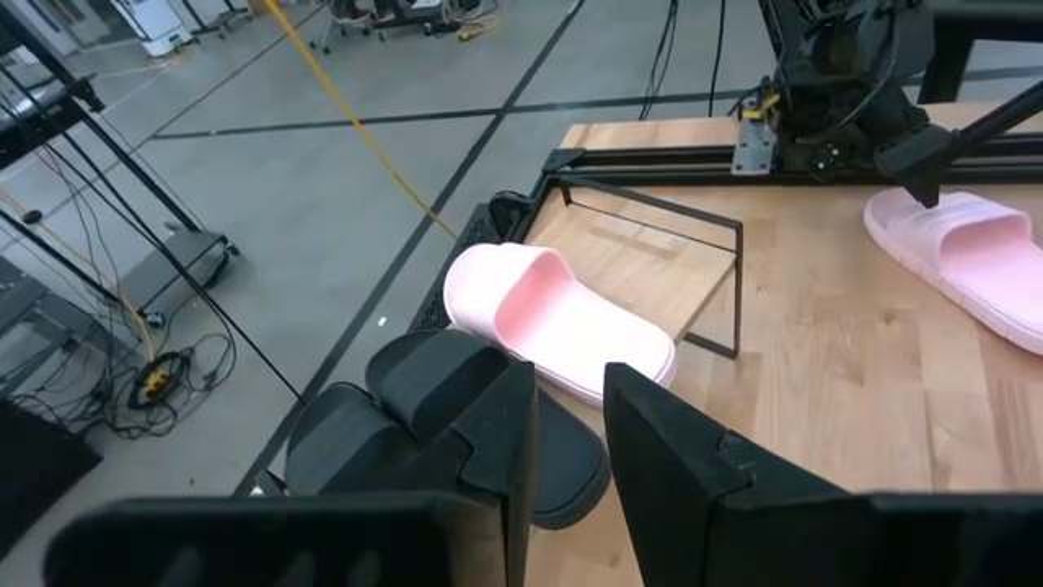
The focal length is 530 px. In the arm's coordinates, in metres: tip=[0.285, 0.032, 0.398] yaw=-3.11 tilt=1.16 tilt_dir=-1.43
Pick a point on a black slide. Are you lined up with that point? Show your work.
Black slide: at (435, 367)
Going straight down, the gripper lands: below the picture
Error right in the picture ~ -0.141 m
Error up in the picture ~ 0.196 m
Picture right, in the arm's axes = (cos(yaw), sin(yaw)) = (cos(-3.11), sin(-3.11)) = (-1.000, -0.032)
Picture up, in the arm's axes = (-sin(yaw), cos(yaw)) = (0.032, -1.000)
Move = error right * picture right + error up * picture up = -0.141 * (-1.000, -0.032) + 0.196 * (0.032, -1.000) = (0.147, -0.191) m
Target = tip + move = (0.285, 0.032) + (0.147, -0.191) = (0.432, -0.159) m
Distance to move = sqrt(0.147**2 + (-0.191)**2) = 0.241 m
Lined up (within 0.02 m)? 0.241 >= 0.02, so no
